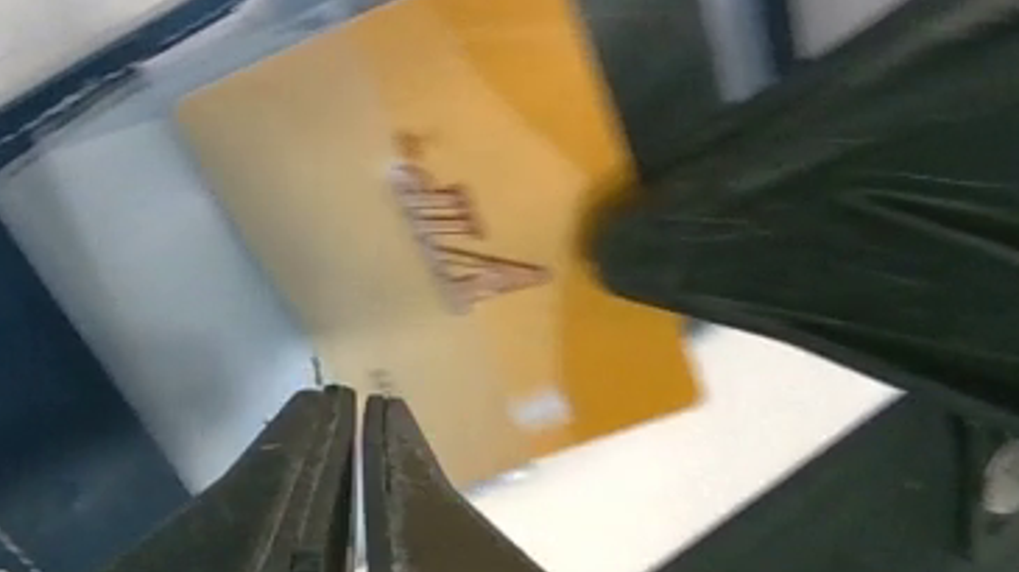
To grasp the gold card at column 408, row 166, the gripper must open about 5 cm.
